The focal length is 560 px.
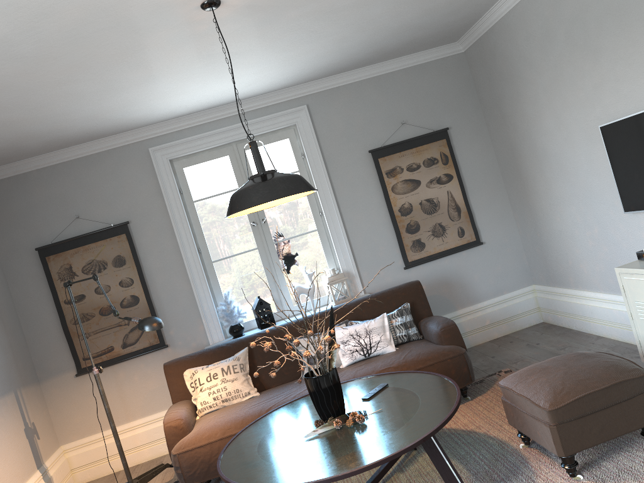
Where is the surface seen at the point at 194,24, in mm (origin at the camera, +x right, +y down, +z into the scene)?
(-700, -1165, 3051)

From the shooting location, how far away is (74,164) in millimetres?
4768

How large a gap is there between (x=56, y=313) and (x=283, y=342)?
1.99 meters

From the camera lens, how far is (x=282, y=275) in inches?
198

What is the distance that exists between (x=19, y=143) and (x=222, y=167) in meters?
1.60

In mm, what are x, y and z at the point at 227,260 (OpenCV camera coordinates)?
(-843, 198, 4968)

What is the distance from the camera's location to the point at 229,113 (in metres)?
4.93

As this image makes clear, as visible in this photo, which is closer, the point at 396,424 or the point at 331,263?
the point at 396,424

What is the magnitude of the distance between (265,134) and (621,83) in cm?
286

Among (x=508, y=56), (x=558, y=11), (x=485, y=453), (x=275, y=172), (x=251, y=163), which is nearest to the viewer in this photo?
(x=275, y=172)

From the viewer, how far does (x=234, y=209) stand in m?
2.73

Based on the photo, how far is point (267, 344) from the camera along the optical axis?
2.81m

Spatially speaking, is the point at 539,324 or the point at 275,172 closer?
the point at 275,172

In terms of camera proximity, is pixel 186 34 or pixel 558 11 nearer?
pixel 186 34

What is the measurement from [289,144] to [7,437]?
316 centimetres

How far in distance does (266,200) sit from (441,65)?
3.25 metres

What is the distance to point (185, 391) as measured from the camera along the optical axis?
423cm

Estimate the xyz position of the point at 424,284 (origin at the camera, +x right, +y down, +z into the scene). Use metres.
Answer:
(0.95, 0.43, 5.16)

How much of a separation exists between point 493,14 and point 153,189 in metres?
3.19

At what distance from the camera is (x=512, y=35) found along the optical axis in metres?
4.41

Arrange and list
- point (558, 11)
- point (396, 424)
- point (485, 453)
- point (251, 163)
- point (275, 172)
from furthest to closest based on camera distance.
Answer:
point (251, 163) > point (558, 11) > point (485, 453) > point (275, 172) > point (396, 424)

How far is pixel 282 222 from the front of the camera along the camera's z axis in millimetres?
5036

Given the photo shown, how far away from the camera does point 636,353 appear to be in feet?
12.6
